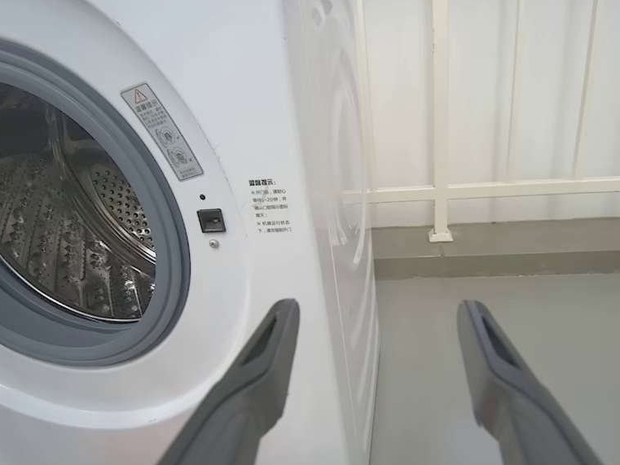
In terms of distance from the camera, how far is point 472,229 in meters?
1.209

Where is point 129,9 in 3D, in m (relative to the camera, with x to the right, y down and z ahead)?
(-0.128, -0.159, 0.300)

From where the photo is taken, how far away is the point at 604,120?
1013 mm

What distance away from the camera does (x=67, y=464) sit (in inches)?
20.88

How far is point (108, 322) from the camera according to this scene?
546mm

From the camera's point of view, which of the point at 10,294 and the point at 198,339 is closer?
the point at 198,339

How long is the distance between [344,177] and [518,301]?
0.709 m

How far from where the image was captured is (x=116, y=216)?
74.8 cm

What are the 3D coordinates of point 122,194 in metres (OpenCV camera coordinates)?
(-0.323, -0.066, 0.731)

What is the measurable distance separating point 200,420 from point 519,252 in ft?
3.741

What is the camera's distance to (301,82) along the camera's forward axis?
30.9cm

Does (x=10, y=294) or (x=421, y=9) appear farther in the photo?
(x=421, y=9)

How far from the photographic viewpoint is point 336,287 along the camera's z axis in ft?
1.307

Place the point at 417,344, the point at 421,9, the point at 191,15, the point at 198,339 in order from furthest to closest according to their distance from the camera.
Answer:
1. the point at 421,9
2. the point at 417,344
3. the point at 198,339
4. the point at 191,15

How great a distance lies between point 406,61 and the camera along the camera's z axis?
1040 millimetres

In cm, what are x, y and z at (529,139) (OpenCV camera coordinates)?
(62.4, -26.8, 107.3)

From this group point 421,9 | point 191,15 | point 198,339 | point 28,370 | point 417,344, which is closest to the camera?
point 191,15

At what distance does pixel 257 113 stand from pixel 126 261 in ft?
1.779

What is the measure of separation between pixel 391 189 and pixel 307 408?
0.801 metres

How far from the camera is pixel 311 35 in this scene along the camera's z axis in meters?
0.338

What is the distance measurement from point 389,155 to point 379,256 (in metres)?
0.294

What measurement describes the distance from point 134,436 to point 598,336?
0.874 metres

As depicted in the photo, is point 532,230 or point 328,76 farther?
point 532,230
